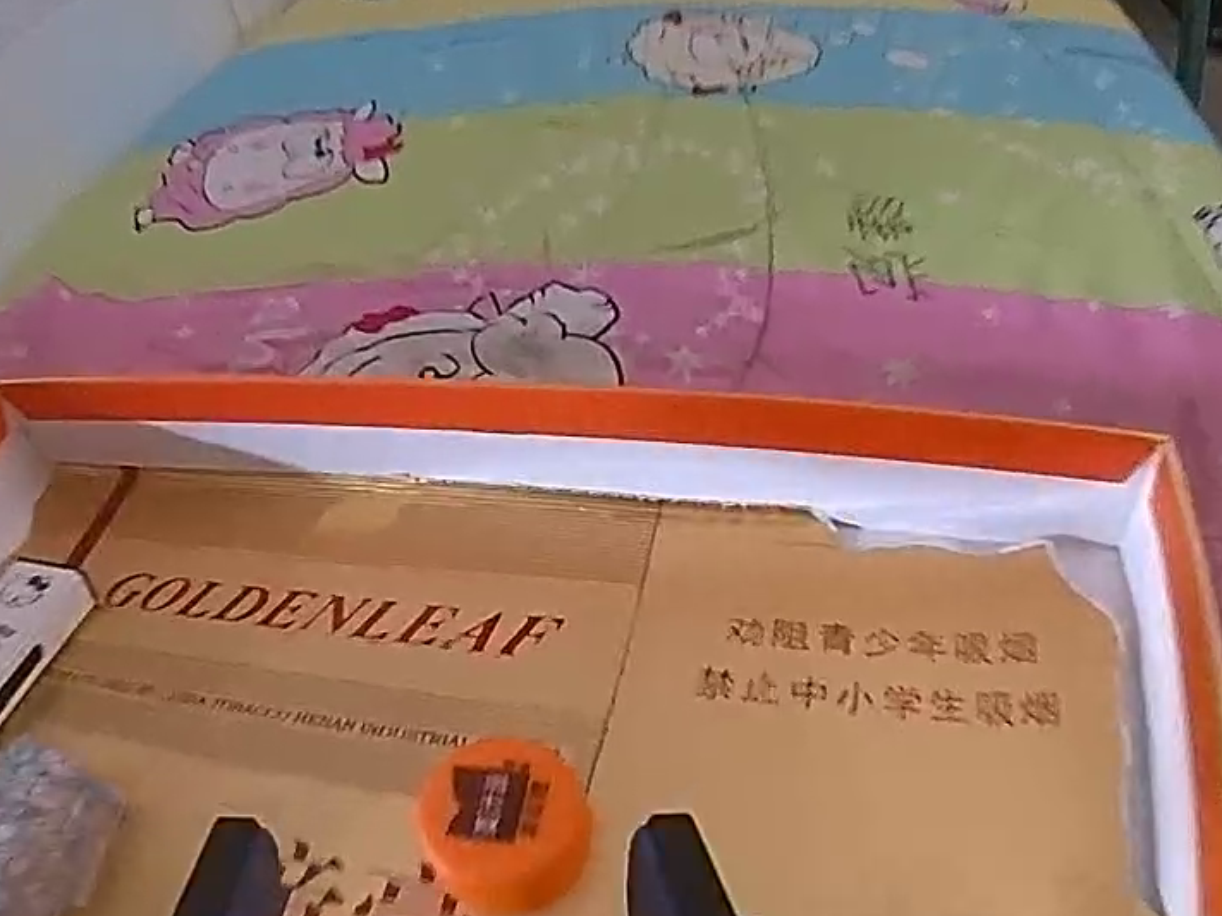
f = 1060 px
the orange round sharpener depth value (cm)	17.8
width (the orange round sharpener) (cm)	2.9
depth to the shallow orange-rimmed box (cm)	20.8
